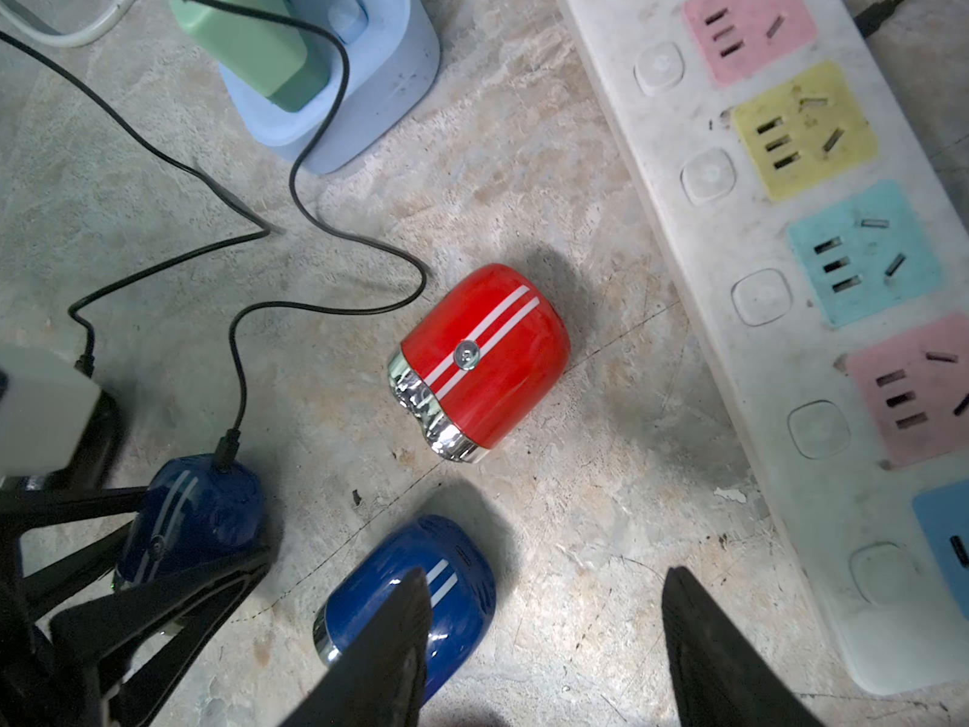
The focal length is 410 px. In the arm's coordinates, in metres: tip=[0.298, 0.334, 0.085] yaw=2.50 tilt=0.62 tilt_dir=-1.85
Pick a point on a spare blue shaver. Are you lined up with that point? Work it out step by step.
Spare blue shaver: pixel (450, 585)
Where the gripper would land if lowered vertically: (585, 510)
Error right in the picture: about -0.048 m
Error up in the picture: about -0.024 m
Picture right, in the arm's axes = (cos(yaw), sin(yaw)) = (cos(2.50), sin(2.50)) = (-0.801, 0.598)
Picture up, in the arm's axes = (-sin(yaw), cos(yaw)) = (-0.598, -0.801)
Move = error right * picture right + error up * picture up = -0.048 * (-0.801, 0.598) + (-0.024) * (-0.598, -0.801) = (0.053, -0.009) m
Target = tip + move = (0.298, 0.334) + (0.053, -0.009) = (0.351, 0.325) m
Length of the move = sqrt(0.053^2 + (-0.009)^2) = 0.054 m
Lined up (within 0.02 m)? 0.054 >= 0.02, so no
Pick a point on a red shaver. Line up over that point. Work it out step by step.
Red shaver: pixel (482, 365)
Where the gripper would land if lowered vertically: (585, 510)
Error right in the picture: about -0.033 m
Error up in the picture: about 0.055 m
Picture right, in the arm's axes = (cos(yaw), sin(yaw)) = (cos(2.50), sin(2.50)) = (-0.801, 0.598)
Picture up, in the arm's axes = (-sin(yaw), cos(yaw)) = (-0.598, -0.801)
Move = error right * picture right + error up * picture up = -0.033 * (-0.801, 0.598) + 0.055 * (-0.598, -0.801) = (-0.006, -0.064) m
Target = tip + move = (0.298, 0.334) + (-0.006, -0.064) = (0.292, 0.270) m
Length of the move = sqrt((-0.006)^2 + (-0.064)^2) = 0.064 m
Already lined up (within 0.02 m)? 0.064 >= 0.02, so no
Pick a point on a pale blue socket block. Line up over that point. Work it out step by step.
Pale blue socket block: pixel (388, 76)
Where the gripper would land if lowered vertically: (585, 510)
Error right in the picture: about -0.081 m
Error up in the picture: about 0.173 m
Picture right, in the arm's axes = (cos(yaw), sin(yaw)) = (cos(2.50), sin(2.50)) = (-0.801, 0.598)
Picture up, in the arm's axes = (-sin(yaw), cos(yaw)) = (-0.598, -0.801)
Move = error right * picture right + error up * picture up = -0.081 * (-0.801, 0.598) + 0.173 * (-0.598, -0.801) = (-0.039, -0.187) m
Target = tip + move = (0.298, 0.334) + (-0.039, -0.187) = (0.259, 0.147) m
Length of the move = sqrt((-0.039)^2 + (-0.187)^2) = 0.191 m
Already lined up (within 0.02 m)? 0.191 >= 0.02, so no
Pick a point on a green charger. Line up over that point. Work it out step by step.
Green charger: pixel (249, 56)
Where the gripper would land if lowered vertically: (585, 510)
Error right in the picture: about -0.117 m
Error up in the picture: about 0.161 m
Picture right, in the arm's axes = (cos(yaw), sin(yaw)) = (cos(2.50), sin(2.50)) = (-0.801, 0.598)
Picture up, in the arm's axes = (-sin(yaw), cos(yaw)) = (-0.598, -0.801)
Move = error right * picture right + error up * picture up = -0.117 * (-0.801, 0.598) + 0.161 * (-0.598, -0.801) = (-0.003, -0.199) m
Target = tip + move = (0.298, 0.334) + (-0.003, -0.199) = (0.295, 0.135) m
Length of the move = sqrt((-0.003)^2 + (-0.199)^2) = 0.199 m
Already lined up (within 0.02 m)? 0.199 >= 0.02, so no
